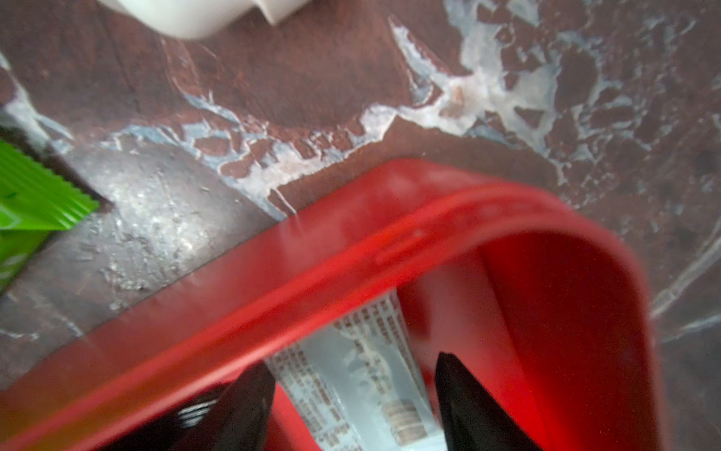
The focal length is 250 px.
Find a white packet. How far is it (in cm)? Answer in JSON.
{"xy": [370, 371], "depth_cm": 8.7}
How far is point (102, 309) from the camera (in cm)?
9.4
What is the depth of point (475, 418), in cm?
6.8
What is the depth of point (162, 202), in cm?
8.5
